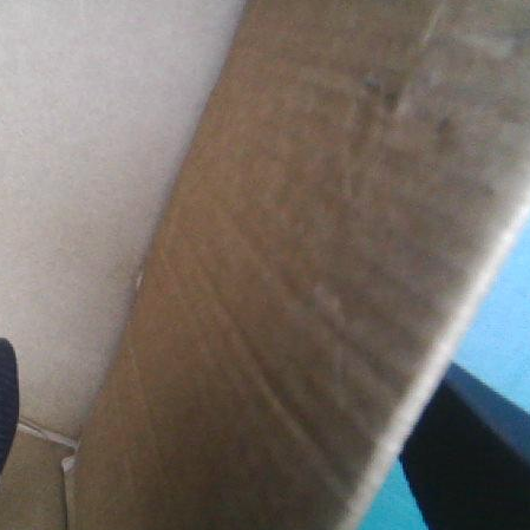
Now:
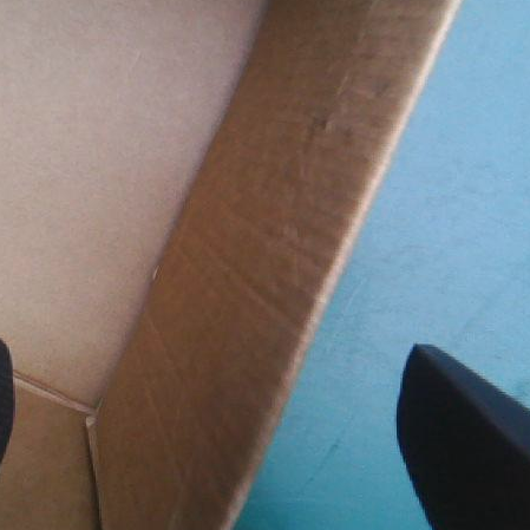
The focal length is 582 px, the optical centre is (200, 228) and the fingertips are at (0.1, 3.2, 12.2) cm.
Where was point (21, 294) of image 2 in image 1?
out of view
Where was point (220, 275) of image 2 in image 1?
[215, 326]
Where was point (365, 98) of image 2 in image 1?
[486, 55]
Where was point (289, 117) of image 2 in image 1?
[324, 78]
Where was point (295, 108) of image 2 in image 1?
[335, 61]
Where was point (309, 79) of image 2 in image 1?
[362, 10]
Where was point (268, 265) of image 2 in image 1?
[289, 344]
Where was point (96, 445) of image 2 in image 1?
[73, 501]
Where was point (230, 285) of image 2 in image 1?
[230, 351]
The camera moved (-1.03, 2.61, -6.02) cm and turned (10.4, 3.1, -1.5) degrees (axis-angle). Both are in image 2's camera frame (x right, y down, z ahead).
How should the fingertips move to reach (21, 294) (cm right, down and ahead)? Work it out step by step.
Same point in image 1: out of view, so can't triangulate
Estimated depth ≈ 22.4 cm
Right of the camera = (x - centre x) * depth / focal length = (21 - 200) * 22.4 / 582 = -6.9 cm
Down from the camera = (y - centre y) * depth / focal length = (294 - 228) * 22.4 / 582 = 2.5 cm
From the fingertips = (right, down, depth) - fingertips = (-6.9, 2.5, 22.4) - (0.1, 3.2, 12.2) = (-7.0, -0.7, 10.2) cm
Between the fingers? no
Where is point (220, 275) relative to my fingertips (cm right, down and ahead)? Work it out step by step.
Same point in image 1: (215, 326)
Lens distortion: small
Without the rotation = (215, 326) rotated by (-10.4, -3.1, 1.5) degrees = (179, 439)
Disparity in y = 439 - 275 = 164 px
Pixels from centre = 439 - 228 = 211 px
Depth = (focal length * move down - pixels from centre * move ahead) / disparity = (582 * 2.61 - 211 * (-6.02)) / 164 = (1519.02 - (-1270.22)) / 164 = 2789.24 / 164 = 17.0 cm
Right of the camera = (x - centre x) * depth / focal length = (220 - 200) * 17.0 / 582 = 0.6 cm
Down from the camera = (y - centre y) * depth / focal length = (275 - 228) * 17.0 / 582 = 1.4 cm
From the fingertips = (right, down, depth) - fingertips = (0.6, 1.4, 17.0) - (0.1, 3.2, 12.2) = (0.5, -1.8, 4.8) cm
Between the fingers? no
